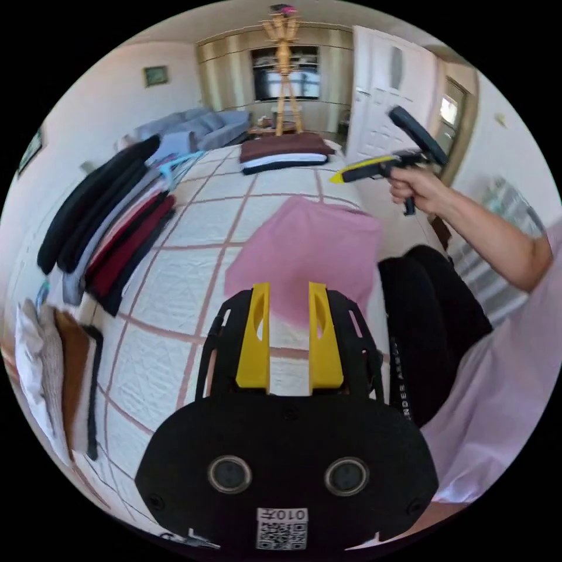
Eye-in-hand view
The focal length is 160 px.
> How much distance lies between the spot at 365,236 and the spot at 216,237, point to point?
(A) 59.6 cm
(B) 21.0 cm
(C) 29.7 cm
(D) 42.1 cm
C
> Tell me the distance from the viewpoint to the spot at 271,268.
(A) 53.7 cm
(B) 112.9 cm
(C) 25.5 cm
C
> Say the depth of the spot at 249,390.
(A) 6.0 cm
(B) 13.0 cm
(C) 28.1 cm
A
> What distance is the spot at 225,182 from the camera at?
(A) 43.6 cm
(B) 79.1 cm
A
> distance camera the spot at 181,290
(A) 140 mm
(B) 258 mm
B
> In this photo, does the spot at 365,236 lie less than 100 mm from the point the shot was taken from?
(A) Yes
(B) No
B
